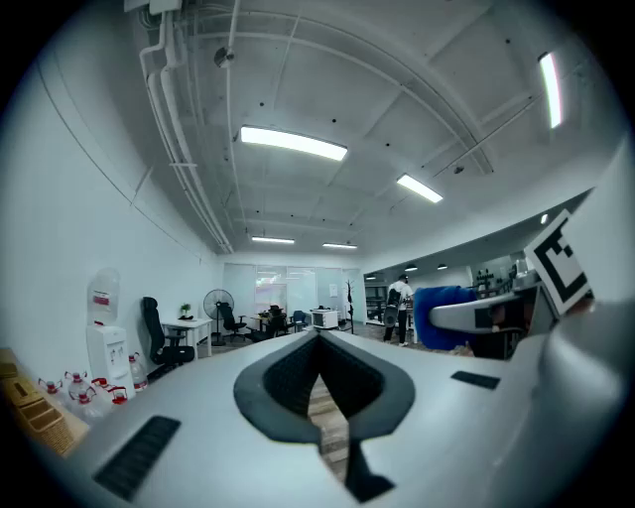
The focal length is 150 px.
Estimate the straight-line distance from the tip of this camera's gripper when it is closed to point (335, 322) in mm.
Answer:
2566

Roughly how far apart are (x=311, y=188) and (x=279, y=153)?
3.683ft

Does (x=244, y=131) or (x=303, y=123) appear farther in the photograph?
(x=303, y=123)

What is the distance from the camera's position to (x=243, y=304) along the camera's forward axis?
4166mm

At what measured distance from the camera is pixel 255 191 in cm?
334.6

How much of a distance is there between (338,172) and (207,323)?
4.22 metres

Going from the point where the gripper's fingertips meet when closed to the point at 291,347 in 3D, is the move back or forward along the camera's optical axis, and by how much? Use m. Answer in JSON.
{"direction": "back", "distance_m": 0.029}

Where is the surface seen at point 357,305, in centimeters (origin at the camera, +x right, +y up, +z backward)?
(144.5, -183.1, -523.7)

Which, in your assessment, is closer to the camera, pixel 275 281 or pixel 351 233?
pixel 275 281

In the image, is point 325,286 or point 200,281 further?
point 325,286

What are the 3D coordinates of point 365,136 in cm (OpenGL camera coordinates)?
(80.0, 200.8, -207.7)

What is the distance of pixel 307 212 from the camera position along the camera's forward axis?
4.28 meters

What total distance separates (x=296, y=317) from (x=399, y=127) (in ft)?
17.07

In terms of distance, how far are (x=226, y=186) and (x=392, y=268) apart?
543.7 centimetres

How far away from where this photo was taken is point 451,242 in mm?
3168

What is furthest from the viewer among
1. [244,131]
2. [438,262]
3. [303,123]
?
[438,262]

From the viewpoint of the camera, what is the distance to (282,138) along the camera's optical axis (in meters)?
1.40

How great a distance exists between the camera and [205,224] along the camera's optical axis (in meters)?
2.77

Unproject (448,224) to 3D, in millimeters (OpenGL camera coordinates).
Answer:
(3498, 817, -3223)

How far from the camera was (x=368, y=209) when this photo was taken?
4.14m

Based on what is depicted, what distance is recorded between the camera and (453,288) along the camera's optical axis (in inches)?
5.29

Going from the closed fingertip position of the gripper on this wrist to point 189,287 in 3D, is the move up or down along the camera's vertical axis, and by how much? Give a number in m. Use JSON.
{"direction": "down", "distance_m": 0.623}

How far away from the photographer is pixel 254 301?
14.092ft

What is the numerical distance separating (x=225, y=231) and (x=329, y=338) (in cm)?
503.3

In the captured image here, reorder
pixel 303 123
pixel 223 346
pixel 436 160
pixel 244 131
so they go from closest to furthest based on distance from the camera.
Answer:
pixel 244 131 → pixel 303 123 → pixel 436 160 → pixel 223 346

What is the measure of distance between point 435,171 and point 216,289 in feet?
21.32

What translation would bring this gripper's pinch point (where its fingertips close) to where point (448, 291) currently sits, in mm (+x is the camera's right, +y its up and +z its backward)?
(140, 13, -26)
